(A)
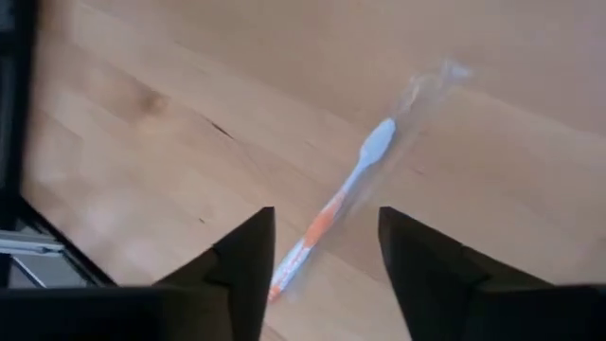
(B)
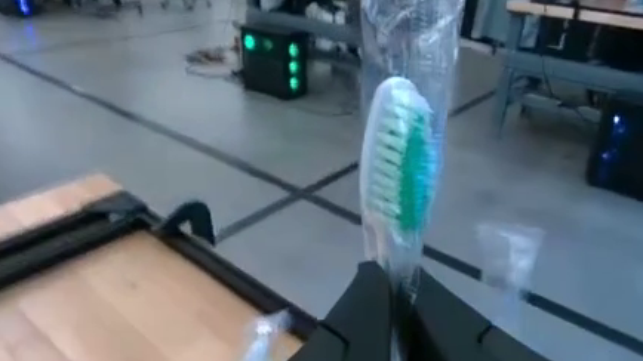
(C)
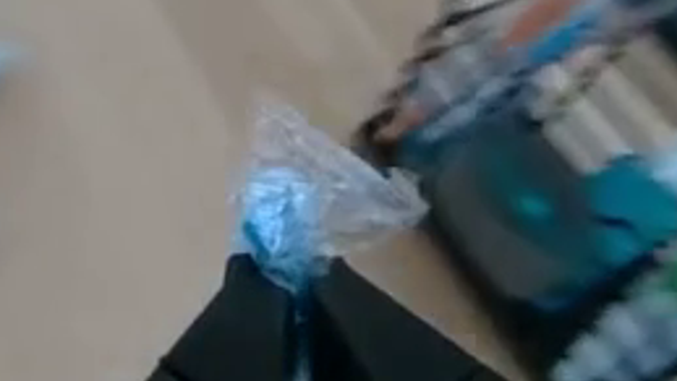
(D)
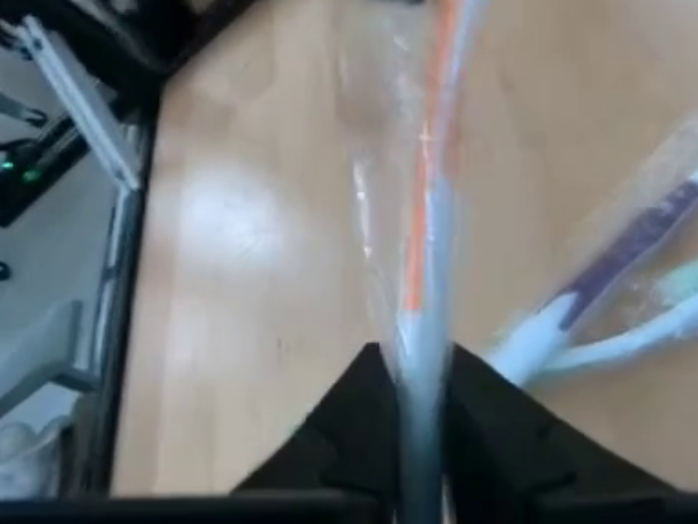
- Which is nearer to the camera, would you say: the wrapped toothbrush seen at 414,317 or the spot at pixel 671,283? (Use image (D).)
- The wrapped toothbrush seen at 414,317.
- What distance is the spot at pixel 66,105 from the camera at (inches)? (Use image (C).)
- 14.1 in.
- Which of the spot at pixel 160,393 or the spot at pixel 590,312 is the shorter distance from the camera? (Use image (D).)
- The spot at pixel 590,312.
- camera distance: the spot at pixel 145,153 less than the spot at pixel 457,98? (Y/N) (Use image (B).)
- Y.
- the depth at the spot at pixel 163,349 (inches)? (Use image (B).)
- 18.2 in.
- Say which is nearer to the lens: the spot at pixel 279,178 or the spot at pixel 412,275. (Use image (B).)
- The spot at pixel 412,275.
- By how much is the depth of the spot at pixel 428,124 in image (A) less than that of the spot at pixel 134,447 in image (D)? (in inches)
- 5.8 in.
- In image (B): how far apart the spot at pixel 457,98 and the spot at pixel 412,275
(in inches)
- 151.6 in.
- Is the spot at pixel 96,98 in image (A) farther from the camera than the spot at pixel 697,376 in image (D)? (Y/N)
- Y.
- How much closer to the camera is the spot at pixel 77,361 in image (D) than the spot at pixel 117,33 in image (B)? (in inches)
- 189.7 in.
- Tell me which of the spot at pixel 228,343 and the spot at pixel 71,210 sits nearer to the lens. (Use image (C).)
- The spot at pixel 228,343.
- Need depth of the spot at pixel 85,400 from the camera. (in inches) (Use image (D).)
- 15.4 in.
